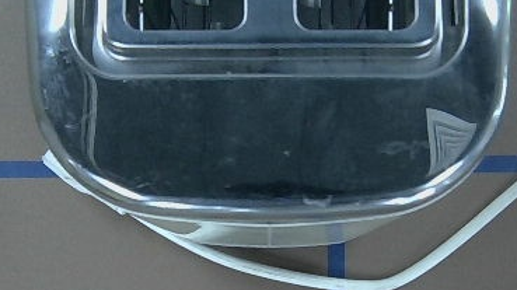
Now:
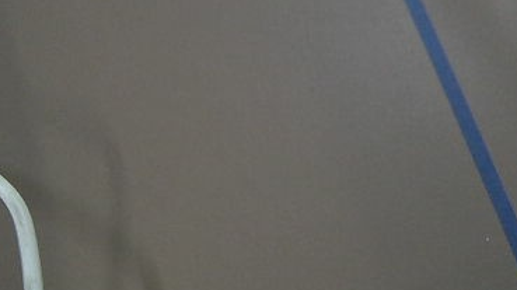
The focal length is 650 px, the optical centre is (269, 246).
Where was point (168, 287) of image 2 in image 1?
out of view
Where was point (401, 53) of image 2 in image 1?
out of view
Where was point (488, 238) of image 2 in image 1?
out of view
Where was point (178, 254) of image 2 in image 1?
out of view
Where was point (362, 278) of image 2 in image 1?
out of view
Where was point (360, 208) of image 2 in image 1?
out of view
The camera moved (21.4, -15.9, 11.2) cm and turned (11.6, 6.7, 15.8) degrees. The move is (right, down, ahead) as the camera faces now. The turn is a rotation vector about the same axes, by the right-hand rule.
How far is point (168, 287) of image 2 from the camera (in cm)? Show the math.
Match in image 1: out of view, so can't triangulate
Estimated depth ≈ 33.2 cm
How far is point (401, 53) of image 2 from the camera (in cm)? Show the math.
Match in image 1: out of view, so can't triangulate
Estimated depth ≈ 37.8 cm
